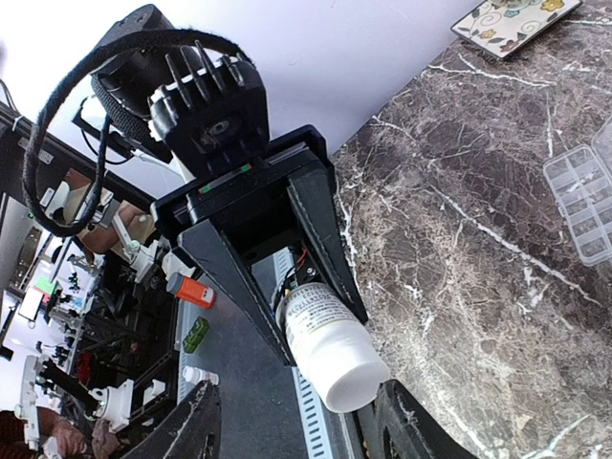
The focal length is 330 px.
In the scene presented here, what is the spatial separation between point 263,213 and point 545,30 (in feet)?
1.879

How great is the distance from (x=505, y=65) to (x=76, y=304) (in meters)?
3.569

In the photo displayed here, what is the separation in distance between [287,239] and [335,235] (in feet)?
0.196

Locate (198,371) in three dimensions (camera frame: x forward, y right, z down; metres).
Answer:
(0.559, -0.185, 0.265)

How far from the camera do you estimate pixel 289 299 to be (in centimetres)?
15.1

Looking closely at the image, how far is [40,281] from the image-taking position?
2.649 meters

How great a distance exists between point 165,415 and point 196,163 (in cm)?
79.5

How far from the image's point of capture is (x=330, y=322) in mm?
128

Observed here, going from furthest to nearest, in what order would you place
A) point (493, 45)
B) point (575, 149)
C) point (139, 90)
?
point (493, 45)
point (575, 149)
point (139, 90)

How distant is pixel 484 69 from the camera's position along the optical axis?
1.462 feet

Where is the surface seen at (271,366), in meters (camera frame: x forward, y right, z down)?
(0.488, -0.041, 0.215)

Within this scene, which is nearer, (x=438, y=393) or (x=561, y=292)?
(x=561, y=292)

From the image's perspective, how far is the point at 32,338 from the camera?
2.443 meters

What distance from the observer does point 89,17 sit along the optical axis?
448 millimetres

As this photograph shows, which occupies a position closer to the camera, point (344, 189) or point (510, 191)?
point (510, 191)

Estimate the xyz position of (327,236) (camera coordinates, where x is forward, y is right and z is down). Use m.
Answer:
(0.150, 0.014, 0.003)

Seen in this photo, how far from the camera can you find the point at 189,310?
827 millimetres

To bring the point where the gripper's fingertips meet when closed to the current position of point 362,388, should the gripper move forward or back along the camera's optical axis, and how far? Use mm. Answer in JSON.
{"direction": "forward", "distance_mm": 20}

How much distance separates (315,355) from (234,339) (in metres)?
0.520

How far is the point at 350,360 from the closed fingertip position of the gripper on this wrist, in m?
0.027

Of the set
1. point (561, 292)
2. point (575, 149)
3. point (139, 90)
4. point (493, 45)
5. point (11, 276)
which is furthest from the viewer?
point (11, 276)

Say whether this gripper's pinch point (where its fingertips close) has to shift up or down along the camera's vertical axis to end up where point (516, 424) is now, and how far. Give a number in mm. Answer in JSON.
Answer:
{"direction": "down", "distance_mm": 120}

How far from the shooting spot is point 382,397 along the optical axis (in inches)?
3.56

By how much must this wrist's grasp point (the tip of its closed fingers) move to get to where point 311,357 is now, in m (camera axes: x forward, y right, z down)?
(0.029, 0.005, -0.002)

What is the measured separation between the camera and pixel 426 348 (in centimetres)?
32.4

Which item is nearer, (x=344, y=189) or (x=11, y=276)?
(x=344, y=189)

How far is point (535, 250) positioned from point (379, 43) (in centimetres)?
50.1
